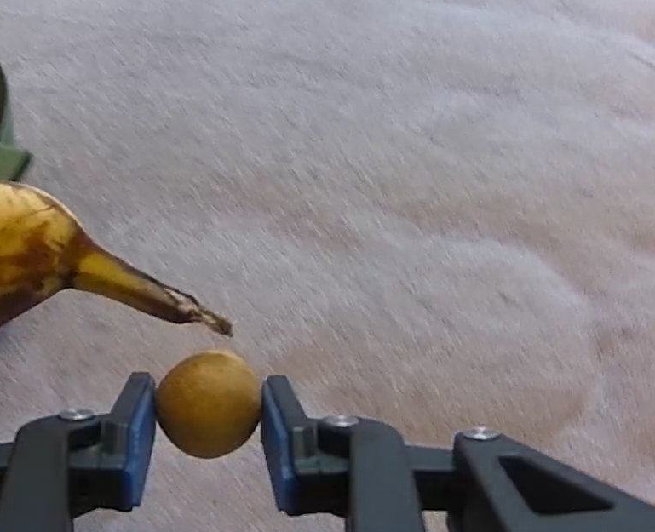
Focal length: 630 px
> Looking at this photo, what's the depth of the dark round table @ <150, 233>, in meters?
Dark round table not visible.
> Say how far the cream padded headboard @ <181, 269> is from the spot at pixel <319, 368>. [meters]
Can't see any cream padded headboard.
